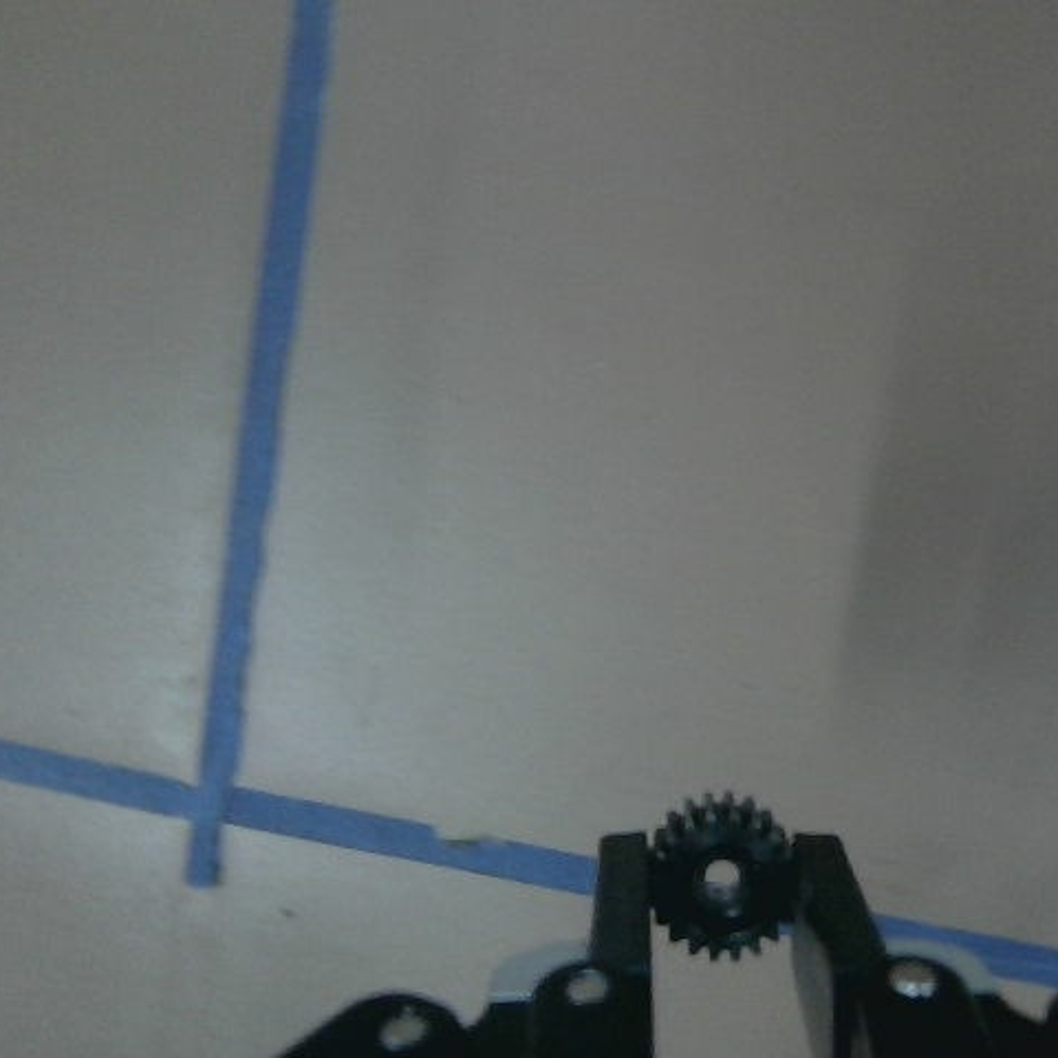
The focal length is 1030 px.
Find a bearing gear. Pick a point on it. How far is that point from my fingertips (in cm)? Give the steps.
Where the fingertips would meet: pixel (719, 898), depth: about 16.0 cm
Bearing gear: pixel (719, 858), depth: about 14.6 cm
Ahead = object depth - fingertip depth = 14.6 - 16.0 = -1.4 cm
Right of the fingertips: about -0.1 cm
Down from the fingertips: about -1.1 cm
Distance = sqrt(ahead^2 + right^2 + down^2) = sqrt((-1.4)^2 + (-0.1)^2 + (-1.1)^2) = 1.8 cm
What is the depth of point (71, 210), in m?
0.236
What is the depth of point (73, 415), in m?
0.242
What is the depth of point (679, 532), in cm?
23.8
